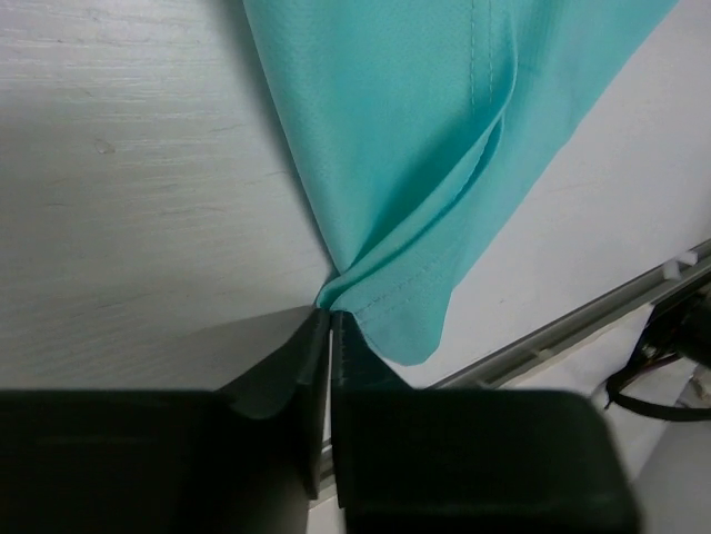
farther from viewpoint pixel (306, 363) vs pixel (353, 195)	pixel (353, 195)
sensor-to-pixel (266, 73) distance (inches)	4.0
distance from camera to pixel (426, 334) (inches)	7.3
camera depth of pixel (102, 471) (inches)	1.2
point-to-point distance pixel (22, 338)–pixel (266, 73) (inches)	3.3
